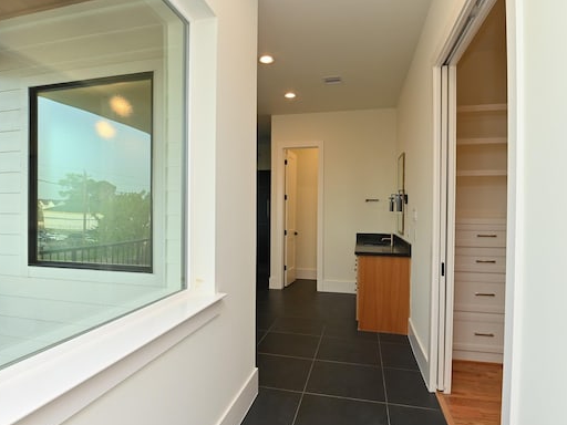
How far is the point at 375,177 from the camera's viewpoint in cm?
528

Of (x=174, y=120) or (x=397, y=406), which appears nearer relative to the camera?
(x=174, y=120)

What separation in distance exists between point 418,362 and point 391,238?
88.3 inches

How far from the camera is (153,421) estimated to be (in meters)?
1.26

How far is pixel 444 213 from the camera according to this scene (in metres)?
2.40

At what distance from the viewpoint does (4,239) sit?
139 cm

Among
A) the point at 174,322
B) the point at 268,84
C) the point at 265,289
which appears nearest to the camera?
the point at 174,322

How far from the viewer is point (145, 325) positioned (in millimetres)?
1307

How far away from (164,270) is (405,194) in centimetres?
303

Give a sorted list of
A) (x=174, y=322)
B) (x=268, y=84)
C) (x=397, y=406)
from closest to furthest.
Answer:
(x=174, y=322), (x=397, y=406), (x=268, y=84)

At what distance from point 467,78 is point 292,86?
1.89m

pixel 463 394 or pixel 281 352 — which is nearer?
pixel 463 394

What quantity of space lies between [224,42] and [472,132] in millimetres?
2241

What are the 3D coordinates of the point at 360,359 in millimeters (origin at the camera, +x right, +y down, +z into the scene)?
(642, 1234, 3005)

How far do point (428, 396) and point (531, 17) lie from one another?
7.34 feet

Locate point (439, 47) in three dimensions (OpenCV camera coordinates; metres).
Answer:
(0.96, -1.03, 2.27)

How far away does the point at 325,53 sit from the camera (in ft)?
11.0

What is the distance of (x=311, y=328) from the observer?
12.3 ft

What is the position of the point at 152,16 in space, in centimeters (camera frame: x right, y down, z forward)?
(-65, -96, 173)

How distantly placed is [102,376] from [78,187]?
3.11ft

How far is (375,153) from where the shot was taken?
527 cm

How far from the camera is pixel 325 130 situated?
17.8ft

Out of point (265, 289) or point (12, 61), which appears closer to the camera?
point (12, 61)
